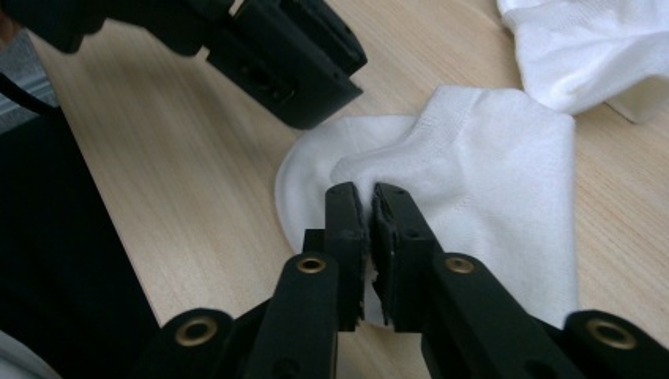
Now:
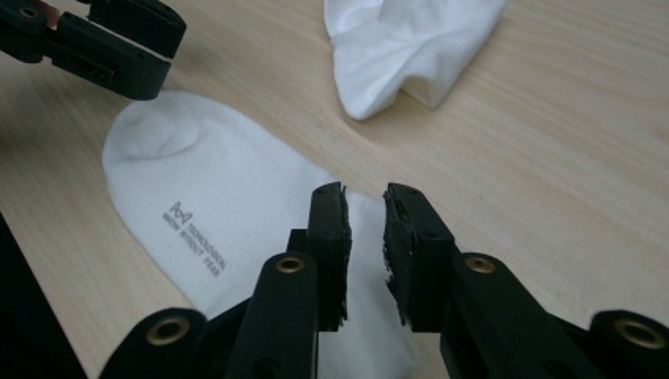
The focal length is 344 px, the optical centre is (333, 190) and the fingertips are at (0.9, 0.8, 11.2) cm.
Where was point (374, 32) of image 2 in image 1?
[564, 15]
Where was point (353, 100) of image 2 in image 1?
[541, 92]
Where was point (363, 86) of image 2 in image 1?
[552, 77]
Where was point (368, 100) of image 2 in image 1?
[557, 95]
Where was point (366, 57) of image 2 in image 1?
[554, 44]
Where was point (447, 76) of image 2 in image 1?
out of view
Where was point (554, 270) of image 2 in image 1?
out of view
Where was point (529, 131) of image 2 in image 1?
out of view
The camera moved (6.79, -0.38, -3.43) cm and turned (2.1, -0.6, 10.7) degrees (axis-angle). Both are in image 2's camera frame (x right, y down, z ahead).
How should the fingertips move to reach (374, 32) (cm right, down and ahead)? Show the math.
Same point in image 1: (564, 15)
Lens distortion: small
With the camera's turn undone = (564, 15) rotated by (-2.1, 0.6, -10.7) degrees = (530, -10)
Parallax in x = 530 - 374 = 156 px
Pixels from centre = 530 - 333 = 197 px
Depth = (focal length · move right - pixels from centre · move ahead) / parallax = (344 · 6.79 - 197 · (-3.43)) / 156 = (2335.76 - (-675.71)) / 156 = 3011.47 / 156 = 19.3 cm
Right of the camera = (x - centre x) · depth / focal length = (374 - 333) · 19.3 / 344 = 2.3 cm
Down from the camera = (y - centre y) · depth / focal length = (32 - 190) · 19.3 / 344 = -8.9 cm
From the fingertips = (right, down, depth) - fingertips = (2.3, -8.9, 19.3) - (0.9, 0.8, 11.2) = (1.4, -9.7, 8.1) cm
Would the fingertips close on that exact spot? no
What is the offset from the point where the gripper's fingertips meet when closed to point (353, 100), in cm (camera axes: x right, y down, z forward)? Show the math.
Same point in image 1: (541, 92)
Lens distortion: small
With the camera's turn undone = (541, 92) rotated by (-2.1, 0.6, -10.7) degrees = (523, 68)
Parallax in x = 523 - 353 = 170 px
Pixels from centre = 523 - 333 = 190 px
Depth = (focal length · move right - pixels from centre · move ahead) / parallax = (344 · 6.79 - 190 · (-3.43)) / 170 = (2335.76 - (-651.7)) / 170 = 2987.46 / 170 = 17.6 cm
Right of the camera = (x - centre x) · depth / focal length = (353 - 333) · 17.6 / 344 = 1.0 cm
Down from the camera = (y - centre y) · depth / focal length = (100 - 190) · 17.6 / 344 = -4.6 cm
From the fingertips = (right, down, depth) - fingertips = (1.0, -4.6, 17.6) - (0.9, 0.8, 11.2) = (0.1, -5.4, 6.4) cm
Would the fingertips close on that exact spot? no
